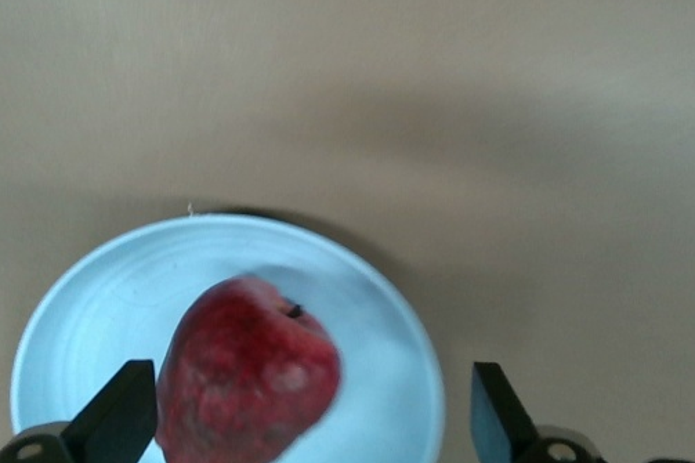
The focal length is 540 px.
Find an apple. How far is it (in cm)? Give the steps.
Pixel: (249, 378)
Edge pixels: (163, 453), (305, 311)
Span in pixels = √((305 - 163)² + (453 - 311)²) = 201 px
True span ≈ 8.3 cm
Distance from the camera = focal length · true span / span in pixels = 540 · 8.3 / 201 = 22.3 cm
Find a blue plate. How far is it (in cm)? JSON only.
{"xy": [365, 462], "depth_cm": 28.1}
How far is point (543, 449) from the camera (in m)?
0.106
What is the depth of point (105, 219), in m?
0.259
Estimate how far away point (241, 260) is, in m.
0.256
